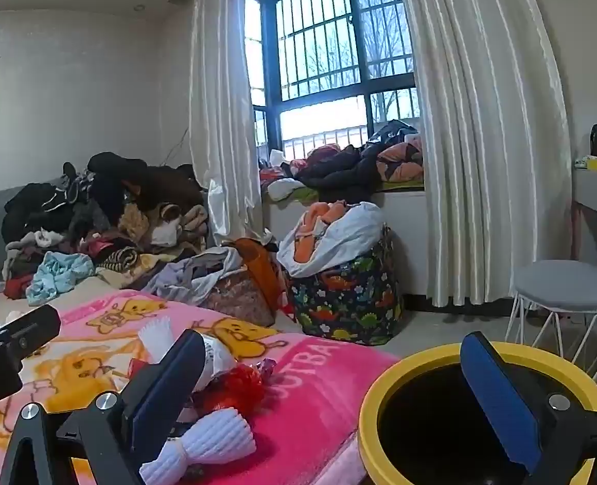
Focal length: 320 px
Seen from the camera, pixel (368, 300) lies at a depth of 127 centimeters.
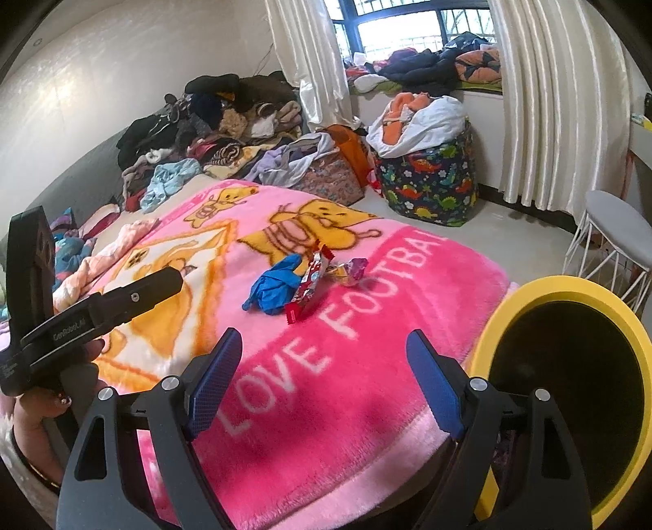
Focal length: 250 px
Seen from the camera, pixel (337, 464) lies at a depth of 15 centimeters.
